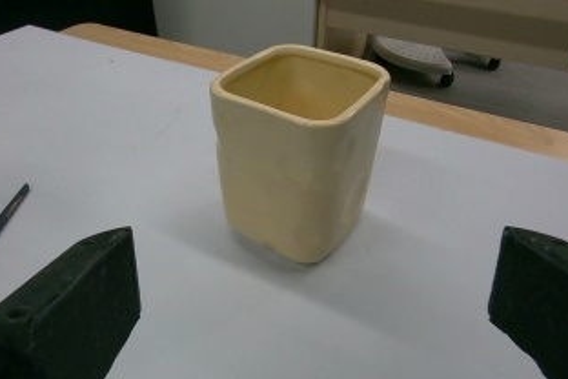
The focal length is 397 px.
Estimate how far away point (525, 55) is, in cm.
121.6
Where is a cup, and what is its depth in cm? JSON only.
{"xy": [299, 152], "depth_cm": 19.4}
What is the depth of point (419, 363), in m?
0.21
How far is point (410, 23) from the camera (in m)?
1.33
